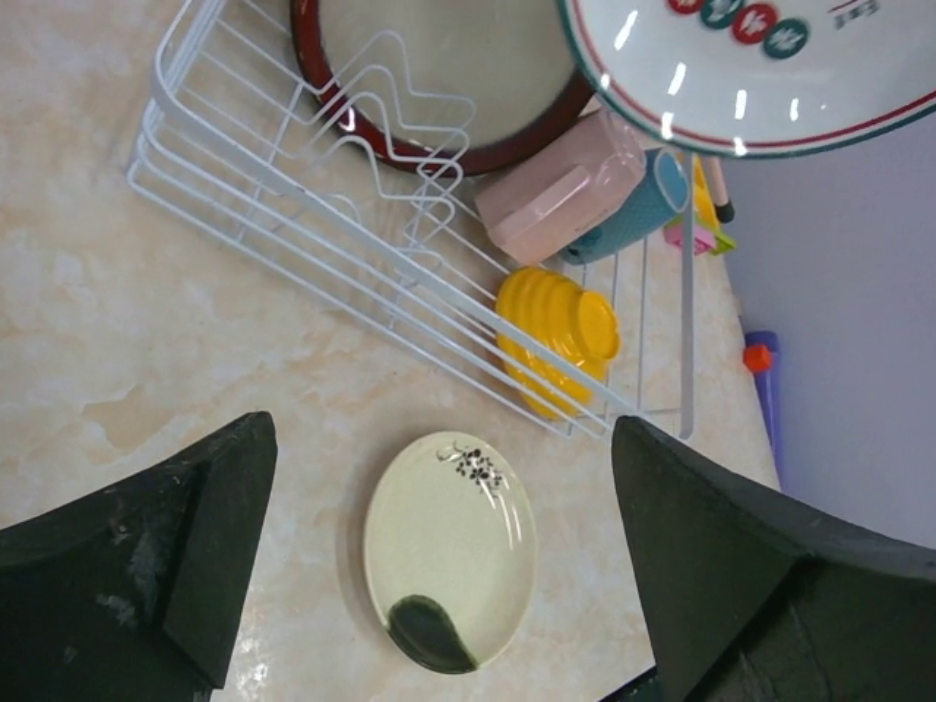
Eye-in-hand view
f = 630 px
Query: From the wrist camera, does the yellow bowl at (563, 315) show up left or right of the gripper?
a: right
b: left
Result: a
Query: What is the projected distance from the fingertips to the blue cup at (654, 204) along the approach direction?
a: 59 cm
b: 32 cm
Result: b
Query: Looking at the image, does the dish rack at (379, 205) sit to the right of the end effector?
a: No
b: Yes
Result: a
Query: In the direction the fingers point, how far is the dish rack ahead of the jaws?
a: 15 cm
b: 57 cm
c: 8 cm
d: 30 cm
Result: d
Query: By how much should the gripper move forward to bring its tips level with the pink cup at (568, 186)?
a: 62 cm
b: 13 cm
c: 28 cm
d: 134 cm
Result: c
